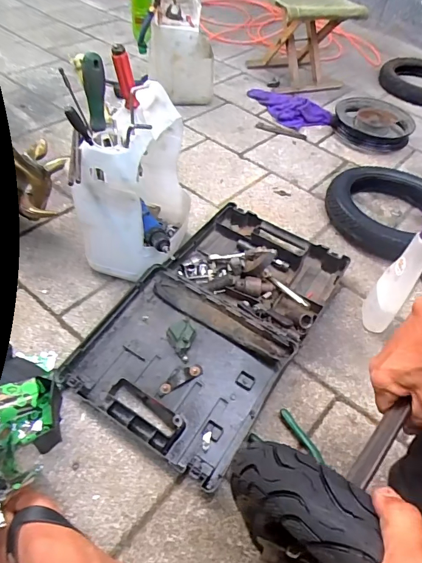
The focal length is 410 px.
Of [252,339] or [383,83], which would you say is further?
[383,83]

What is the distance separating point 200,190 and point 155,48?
0.514 metres

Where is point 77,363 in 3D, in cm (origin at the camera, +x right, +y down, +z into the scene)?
(-23.4, 14.3, 71.4)

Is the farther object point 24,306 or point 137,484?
point 24,306

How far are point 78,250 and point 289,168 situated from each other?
68.2 centimetres

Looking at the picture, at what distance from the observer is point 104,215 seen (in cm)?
74.0

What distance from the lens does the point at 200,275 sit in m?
0.865

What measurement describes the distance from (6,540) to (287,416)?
441 millimetres

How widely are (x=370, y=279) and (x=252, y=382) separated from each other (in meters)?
0.432

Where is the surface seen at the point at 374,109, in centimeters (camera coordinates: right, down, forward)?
(57.8, -60.6, 144.0)

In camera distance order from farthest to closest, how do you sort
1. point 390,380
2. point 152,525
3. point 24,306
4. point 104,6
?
1. point 104,6
2. point 24,306
3. point 152,525
4. point 390,380

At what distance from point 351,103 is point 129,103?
1.063m

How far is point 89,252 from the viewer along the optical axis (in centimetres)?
81.9

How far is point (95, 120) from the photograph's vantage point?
2.133 feet

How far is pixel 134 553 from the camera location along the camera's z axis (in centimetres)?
55.6

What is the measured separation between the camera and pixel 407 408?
49.5 centimetres

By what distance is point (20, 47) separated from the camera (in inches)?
56.79

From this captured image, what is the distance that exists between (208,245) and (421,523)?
30.36 inches

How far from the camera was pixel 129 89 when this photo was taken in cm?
64.2

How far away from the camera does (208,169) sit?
116.8 centimetres

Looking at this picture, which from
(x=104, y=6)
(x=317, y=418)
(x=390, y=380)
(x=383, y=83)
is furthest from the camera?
(x=104, y=6)

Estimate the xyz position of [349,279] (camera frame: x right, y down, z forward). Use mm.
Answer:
(326, -4, 956)

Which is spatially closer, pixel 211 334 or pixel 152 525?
pixel 152 525
